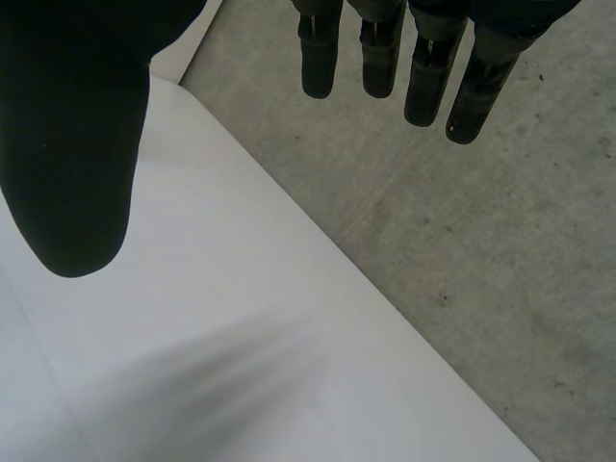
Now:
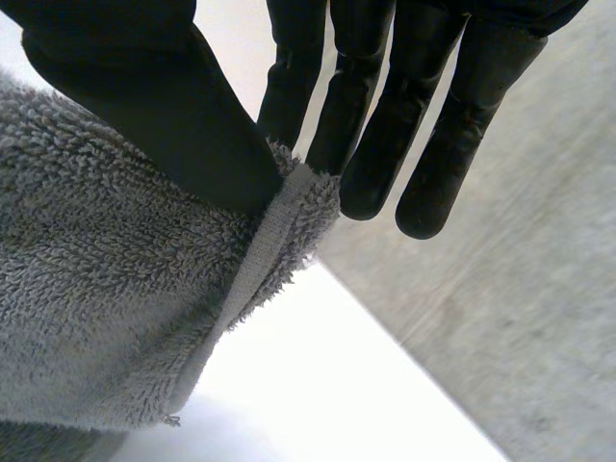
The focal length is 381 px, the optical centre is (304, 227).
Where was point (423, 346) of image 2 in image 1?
[355, 244]
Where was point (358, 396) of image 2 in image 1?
[293, 274]
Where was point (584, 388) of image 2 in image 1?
[479, 270]
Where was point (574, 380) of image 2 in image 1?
[472, 264]
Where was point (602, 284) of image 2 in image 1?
[501, 185]
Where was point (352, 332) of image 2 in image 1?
[293, 229]
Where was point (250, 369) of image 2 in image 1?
[196, 243]
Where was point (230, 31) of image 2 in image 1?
out of view
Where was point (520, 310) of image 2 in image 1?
[436, 209]
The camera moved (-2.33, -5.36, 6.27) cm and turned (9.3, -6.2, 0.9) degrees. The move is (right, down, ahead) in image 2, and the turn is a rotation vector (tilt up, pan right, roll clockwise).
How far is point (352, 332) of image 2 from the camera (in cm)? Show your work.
Same point in image 1: (293, 229)
Lens distortion: small
Without the rotation = (293, 229) rotated by (-9.3, 6.2, -0.9) degrees = (335, 291)
Shift in y = 291 - 332 = -41 px
Pixels from centre = 291 - 227 = 64 px
Depth = (focal length × move down - pixels from centre × move ahead) / shift = (381 × (-5.36) - 64 × 6.27) / (-41) = (-2042.16 - 401.28) / (-41) = -2443.44 / (-41) = 59.6 cm
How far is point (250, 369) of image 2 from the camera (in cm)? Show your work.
Same point in image 1: (196, 243)
Lens distortion: small
Without the rotation = (196, 243) rotated by (-9.3, 6.2, -0.9) degrees = (238, 306)
Shift in y = 306 - 369 = -63 px
Pixels from centre = 306 - 227 = 79 px
Depth = (focal length × move down - pixels from centre × move ahead) / shift = (381 × (-5.36) - 79 × 6.27) / (-63) = (-2042.16 - 495.33) / (-63) = -2537.49 / (-63) = 40.3 cm
